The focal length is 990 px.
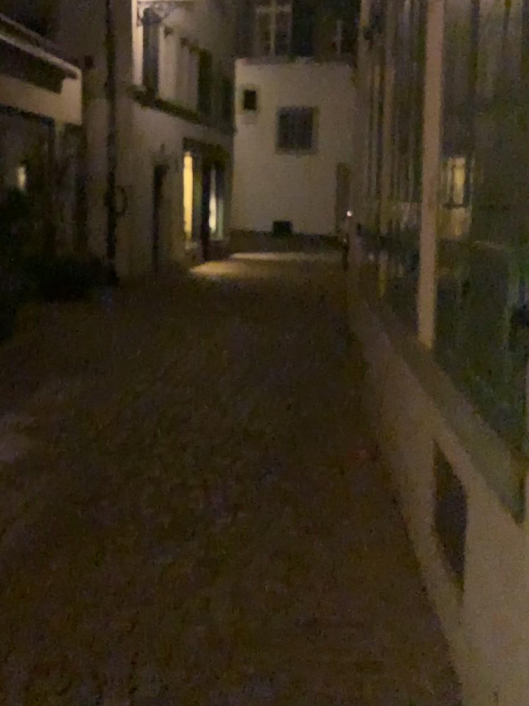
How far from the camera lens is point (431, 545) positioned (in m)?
3.54

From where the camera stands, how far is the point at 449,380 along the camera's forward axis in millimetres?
3218

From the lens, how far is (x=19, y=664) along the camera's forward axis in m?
3.17

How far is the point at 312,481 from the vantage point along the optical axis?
5031 millimetres

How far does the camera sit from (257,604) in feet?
11.8

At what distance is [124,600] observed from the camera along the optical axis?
3.63 m

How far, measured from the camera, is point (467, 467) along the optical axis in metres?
2.99

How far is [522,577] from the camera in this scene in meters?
2.26

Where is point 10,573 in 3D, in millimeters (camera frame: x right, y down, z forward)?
(-1001, 863, 3886)

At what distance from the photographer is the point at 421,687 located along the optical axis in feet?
9.90
